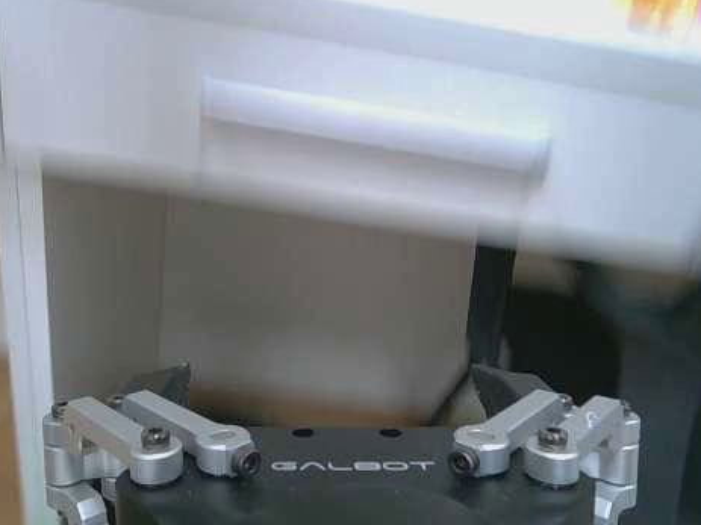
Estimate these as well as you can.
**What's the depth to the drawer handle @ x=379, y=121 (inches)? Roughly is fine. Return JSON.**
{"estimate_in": 15}

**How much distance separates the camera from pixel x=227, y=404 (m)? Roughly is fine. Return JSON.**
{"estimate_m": 1.06}

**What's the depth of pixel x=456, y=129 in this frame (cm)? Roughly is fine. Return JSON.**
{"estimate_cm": 38}

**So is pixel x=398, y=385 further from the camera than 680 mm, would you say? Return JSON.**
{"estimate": true}

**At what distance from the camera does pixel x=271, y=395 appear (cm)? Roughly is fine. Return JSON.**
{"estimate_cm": 110}

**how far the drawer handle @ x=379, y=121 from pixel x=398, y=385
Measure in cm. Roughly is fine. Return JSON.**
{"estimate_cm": 79}

